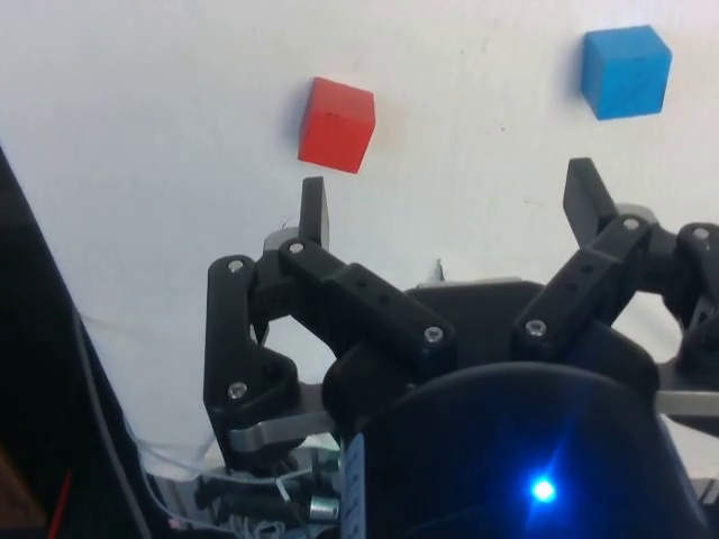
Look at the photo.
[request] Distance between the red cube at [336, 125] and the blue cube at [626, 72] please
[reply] 21.5 centimetres.
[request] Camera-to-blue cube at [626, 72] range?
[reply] 50.0 centimetres.
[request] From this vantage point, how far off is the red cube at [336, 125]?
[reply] 52.0 centimetres.
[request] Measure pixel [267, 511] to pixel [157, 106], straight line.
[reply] 59.2 centimetres.
